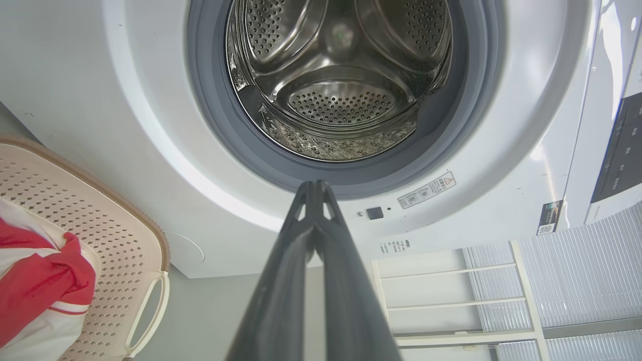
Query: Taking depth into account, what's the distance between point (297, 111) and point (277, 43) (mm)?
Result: 181
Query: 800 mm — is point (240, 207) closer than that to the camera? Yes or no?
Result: yes
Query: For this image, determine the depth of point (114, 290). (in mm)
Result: 381
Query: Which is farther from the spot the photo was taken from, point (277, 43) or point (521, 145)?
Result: point (277, 43)
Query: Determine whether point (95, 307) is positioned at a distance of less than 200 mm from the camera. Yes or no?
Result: no
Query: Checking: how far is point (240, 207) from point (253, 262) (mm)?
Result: 142
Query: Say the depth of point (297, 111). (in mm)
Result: 716
